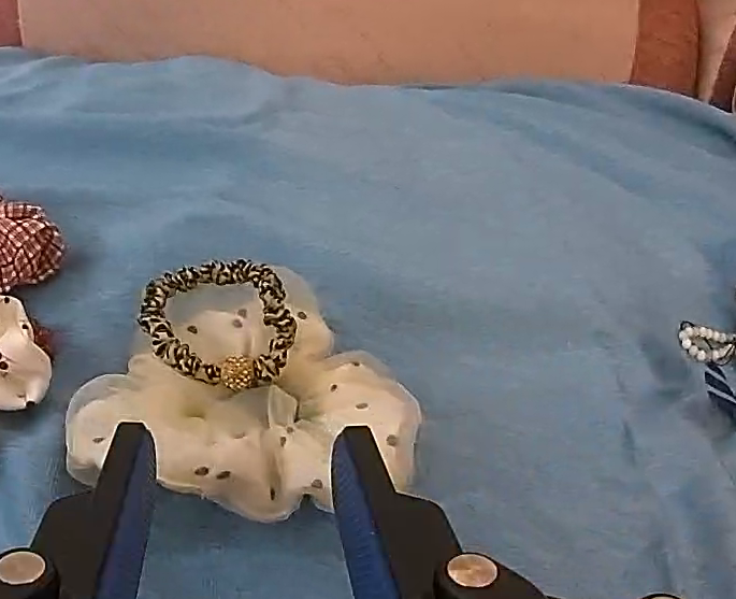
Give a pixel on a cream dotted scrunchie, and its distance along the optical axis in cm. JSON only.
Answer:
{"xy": [241, 423], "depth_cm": 22.5}

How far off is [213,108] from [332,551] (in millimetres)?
353

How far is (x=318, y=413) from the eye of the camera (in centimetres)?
24.6

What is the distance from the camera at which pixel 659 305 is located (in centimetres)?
36.9

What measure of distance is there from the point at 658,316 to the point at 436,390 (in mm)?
156

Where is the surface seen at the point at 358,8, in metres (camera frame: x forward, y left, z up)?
(0.574, 0.001, 0.269)

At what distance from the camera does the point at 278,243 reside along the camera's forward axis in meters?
0.348

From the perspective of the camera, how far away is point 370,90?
0.549 m

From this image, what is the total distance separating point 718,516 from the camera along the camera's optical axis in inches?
9.68

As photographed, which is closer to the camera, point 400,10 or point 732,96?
point 400,10

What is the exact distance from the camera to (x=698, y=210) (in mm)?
461

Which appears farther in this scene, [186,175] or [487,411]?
[186,175]

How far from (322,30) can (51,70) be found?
25.3cm

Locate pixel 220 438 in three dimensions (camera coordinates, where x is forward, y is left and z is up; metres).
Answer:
(0.213, 0.048, -0.047)

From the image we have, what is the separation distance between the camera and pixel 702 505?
252 millimetres

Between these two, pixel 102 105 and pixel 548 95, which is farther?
pixel 548 95

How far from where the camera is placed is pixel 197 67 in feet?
1.794

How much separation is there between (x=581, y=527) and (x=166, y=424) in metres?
0.167

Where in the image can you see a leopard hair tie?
(214, 321)
